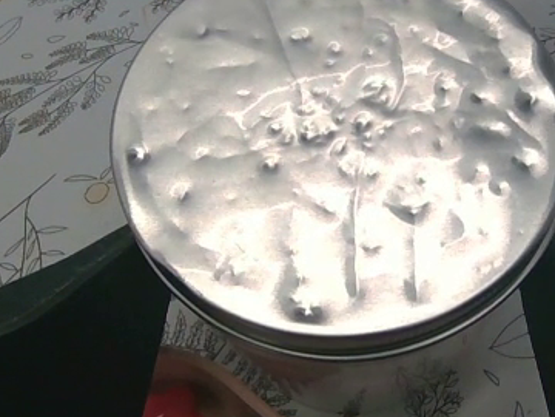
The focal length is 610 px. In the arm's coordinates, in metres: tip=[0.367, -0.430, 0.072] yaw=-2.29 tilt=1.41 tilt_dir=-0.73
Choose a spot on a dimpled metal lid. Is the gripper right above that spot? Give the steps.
Dimpled metal lid: pixel (341, 141)
Spot straight below the gripper: (346, 231)
Error right in the picture ≈ 0.000 m
Error up in the picture ≈ -0.004 m
Picture right, in the arm's axes = (cos(yaw), sin(yaw)) = (cos(-2.29), sin(-2.29)) = (-0.659, -0.752)
Picture up, in the arm's axes = (-sin(yaw), cos(yaw)) = (0.752, -0.659)
Move = error right × picture right + error up × picture up = 0.000 × (-0.659, -0.752) + (-0.004) × (0.752, -0.659) = (-0.003, 0.003) m
Target = tip + move = (0.367, -0.430) + (-0.003, 0.003) = (0.364, -0.427) m
Length of the move = √((-0.003)² + 0.003²) = 0.004 m
Lined up (within 0.02 m)? 0.004 < 0.02, so yes
